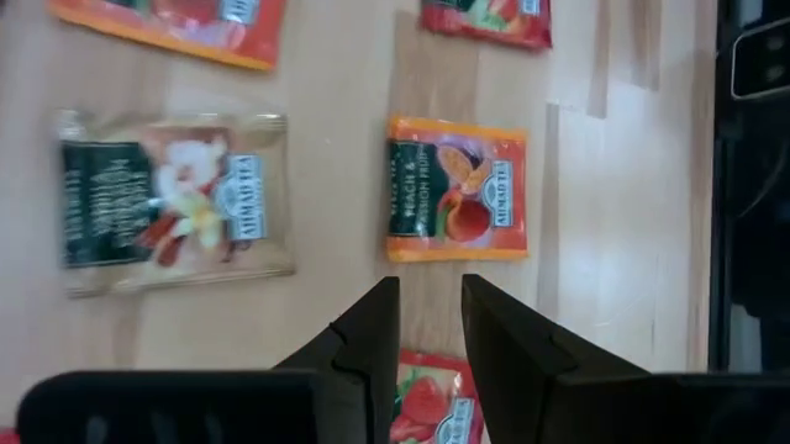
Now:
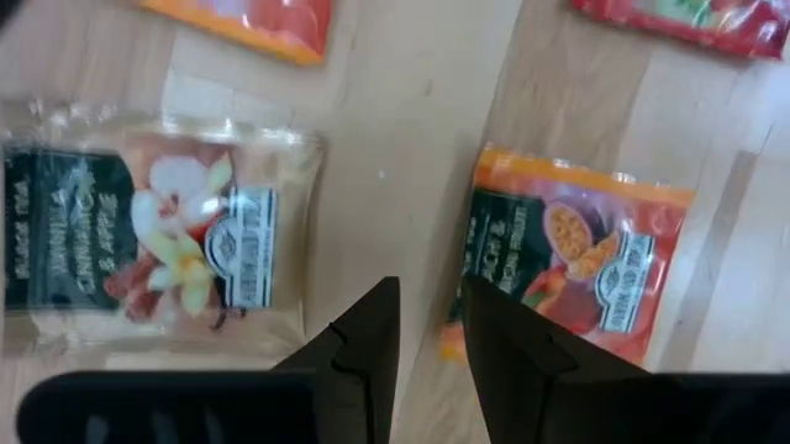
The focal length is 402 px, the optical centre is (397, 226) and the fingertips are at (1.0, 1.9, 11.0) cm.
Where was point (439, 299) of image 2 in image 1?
[381, 219]
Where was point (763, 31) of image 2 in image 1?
[536, 31]
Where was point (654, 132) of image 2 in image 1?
[493, 97]
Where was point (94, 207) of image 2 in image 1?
[127, 181]
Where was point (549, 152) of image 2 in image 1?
[431, 115]
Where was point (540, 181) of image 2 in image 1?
[431, 133]
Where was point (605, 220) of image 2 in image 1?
[477, 153]
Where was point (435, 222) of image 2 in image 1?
[368, 167]
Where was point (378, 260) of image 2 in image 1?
[335, 196]
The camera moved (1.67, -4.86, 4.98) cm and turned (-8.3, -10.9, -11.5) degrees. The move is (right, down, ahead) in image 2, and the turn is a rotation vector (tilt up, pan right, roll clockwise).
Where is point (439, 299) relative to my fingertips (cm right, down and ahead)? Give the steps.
In image 1: (381, 219)
Lens distortion: small
Corrected for the turn = (381, 219) rotated by (8.3, 10.9, 11.5) degrees = (466, 165)
Shift in y = 165 - 299 = -134 px
Pixels from centre = 165 - 226 = -61 px
Depth = (focal length * move down - pixels from centre * move ahead) / shift = (402 * (-4.86) - (-61) * 4.98) / (-134) = (-1953.72 - (-303.78)) / (-134) = -1649.94 / (-134) = 12.3 cm
Right of the camera = (x - centre x) * depth / focal length = (439 - 397) * 12.3 / 402 = 1.3 cm
Down from the camera = (y - centre y) * depth / focal length = (299 - 226) * 12.3 / 402 = 2.2 cm
Offset = (right, down, depth) - fingertips = (1.3, 2.2, 12.3) - (1.0, 1.9, 11.0) = (0.3, 0.3, 1.3) cm
Between the fingers? maybe
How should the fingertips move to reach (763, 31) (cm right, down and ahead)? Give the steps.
In image 1: (536, 31)
Lens distortion: small
Corrected for the turn = (536, 31) rotated by (8.3, 10.9, 11.5) degrees = (698, -25)
Shift in x = 698 - 763 = -65 px
Pixels from centre = 698 - 397 = 301 px
Depth = (focal length * move right - pixels from centre * move ahead) / shift = (402 * 1.67 - 301 * 4.98) / (-65) = (671.34 - 1498.98) / (-65) = -827.64 / (-65) = 12.7 cm
Right of the camera ~ 11.7 cm
Down from the camera ~ -6.3 cm
Offset = (right, down, depth) - fingertips = (11.7, -6.3, 12.7) - (1.0, 1.9, 11.0) = (10.7, -8.2, 1.7) cm
Between the fingers? no
